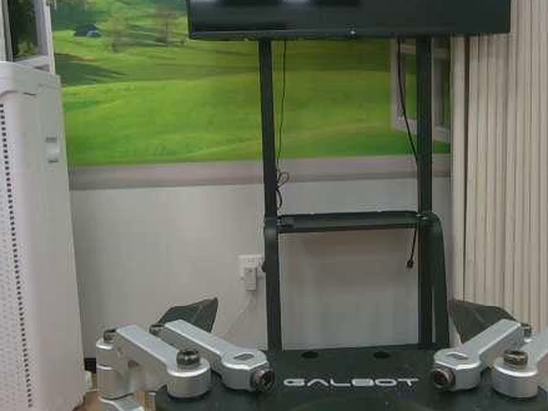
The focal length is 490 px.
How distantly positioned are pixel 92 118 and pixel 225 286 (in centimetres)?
76.7

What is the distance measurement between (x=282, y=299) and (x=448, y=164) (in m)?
0.78

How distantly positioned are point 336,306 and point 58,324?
3.043 feet

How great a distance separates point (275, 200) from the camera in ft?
5.33

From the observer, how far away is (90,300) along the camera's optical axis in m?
1.87

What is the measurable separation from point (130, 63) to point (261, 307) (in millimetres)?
994

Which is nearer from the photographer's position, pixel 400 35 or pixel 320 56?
pixel 400 35

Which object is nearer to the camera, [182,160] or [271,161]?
[271,161]

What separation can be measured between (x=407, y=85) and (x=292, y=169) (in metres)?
0.50

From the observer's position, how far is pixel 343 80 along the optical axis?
5.572 feet

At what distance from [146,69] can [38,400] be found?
1084 mm

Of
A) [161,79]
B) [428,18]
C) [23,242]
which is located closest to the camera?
[23,242]

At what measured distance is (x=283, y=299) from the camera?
1.82m

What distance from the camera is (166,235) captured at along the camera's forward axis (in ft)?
5.96

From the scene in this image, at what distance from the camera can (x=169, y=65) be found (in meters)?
1.73

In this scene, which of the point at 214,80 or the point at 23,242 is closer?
the point at 23,242

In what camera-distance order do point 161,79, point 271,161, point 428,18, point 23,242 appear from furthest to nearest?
1. point 161,79
2. point 271,161
3. point 428,18
4. point 23,242

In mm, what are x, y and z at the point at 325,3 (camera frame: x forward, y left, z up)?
(1423, -152, 599)

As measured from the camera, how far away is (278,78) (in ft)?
5.61

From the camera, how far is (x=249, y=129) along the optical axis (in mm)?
1743

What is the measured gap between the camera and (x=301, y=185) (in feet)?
5.78

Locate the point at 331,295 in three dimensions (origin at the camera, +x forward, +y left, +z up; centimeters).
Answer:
(181.3, -21.5, -33.4)

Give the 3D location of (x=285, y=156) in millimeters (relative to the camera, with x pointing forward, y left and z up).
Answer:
(1750, -42, 175)
